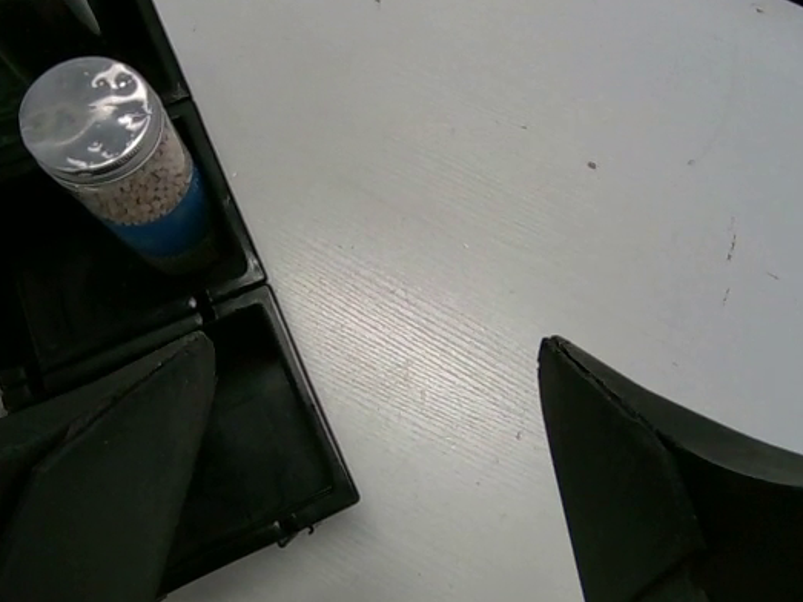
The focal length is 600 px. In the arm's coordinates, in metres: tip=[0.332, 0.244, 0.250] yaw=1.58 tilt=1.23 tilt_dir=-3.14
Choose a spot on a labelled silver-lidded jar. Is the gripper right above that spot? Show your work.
Labelled silver-lidded jar: at (99, 131)
Where the gripper would land: (381, 436)
Error right in the picture ≈ -0.122 m
Error up in the picture ≈ 0.110 m
Picture right, in the arm's axes = (cos(yaw), sin(yaw)) = (cos(1.58), sin(1.58)) = (-0.009, 1.000)
Picture up, in the arm's axes = (-sin(yaw), cos(yaw)) = (-1.000, -0.009)
Move = error right × picture right + error up × picture up = -0.122 × (-0.009, 1.000) + 0.110 × (-1.000, -0.009) = (-0.109, -0.123) m
Target = tip + move = (0.332, 0.244) + (-0.109, -0.123) = (0.223, 0.121) m
Length of the move = √((-0.109)² + (-0.123)²) = 0.164 m
Lined up (within 0.02 m)? 0.164 ≥ 0.02, so no
